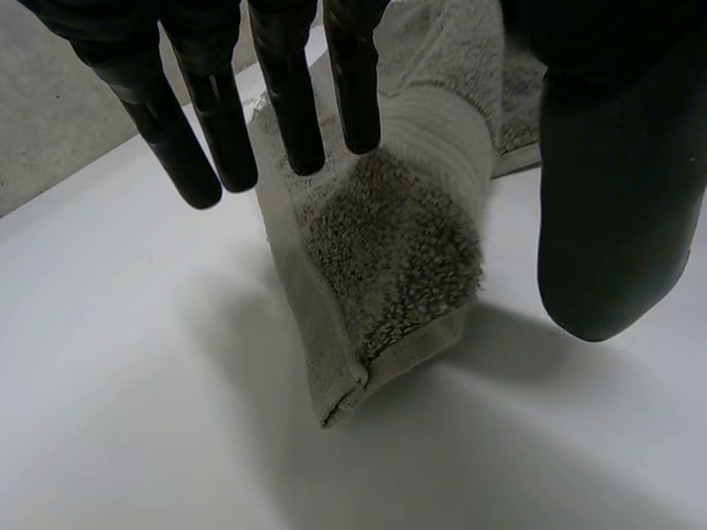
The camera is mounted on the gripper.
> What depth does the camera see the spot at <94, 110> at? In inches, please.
About 23.2 inches.
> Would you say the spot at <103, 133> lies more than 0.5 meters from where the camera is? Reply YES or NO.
YES.
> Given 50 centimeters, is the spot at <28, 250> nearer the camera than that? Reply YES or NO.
YES.
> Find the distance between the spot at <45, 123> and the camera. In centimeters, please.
Its depth is about 55.9 centimeters.
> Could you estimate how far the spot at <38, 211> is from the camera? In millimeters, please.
About 482 millimeters from the camera.
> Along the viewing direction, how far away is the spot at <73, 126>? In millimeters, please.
I'd say 578 millimeters.
